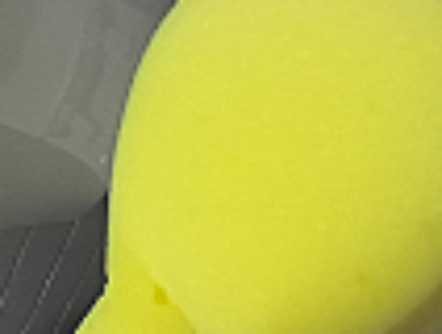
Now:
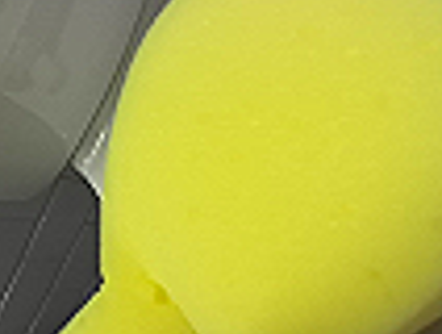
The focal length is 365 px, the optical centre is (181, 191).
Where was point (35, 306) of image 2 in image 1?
[71, 289]
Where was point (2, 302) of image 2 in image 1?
[45, 286]
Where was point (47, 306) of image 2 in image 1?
[81, 289]
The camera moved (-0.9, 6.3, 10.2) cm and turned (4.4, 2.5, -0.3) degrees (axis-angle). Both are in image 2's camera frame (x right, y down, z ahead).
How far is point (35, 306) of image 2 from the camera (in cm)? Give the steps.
Match in image 1: (71, 289)
Lens distortion: small
Corrected for the turn = (71, 289) rotated by (-4.4, -2.5, 0.3) degrees = (50, 321)
Parallax in x = 50 - 35 = 15 px
Pixels from centre = 50 - 181 = -131 px
Depth = (focal length * move right - pixels from centre * move ahead) / parallax = (365 * (-0.9) - (-131) * 10.2) / 15 = (-328.5 - (-1336.2)) / 15 = 1007.7 / 15 = 67.2 cm
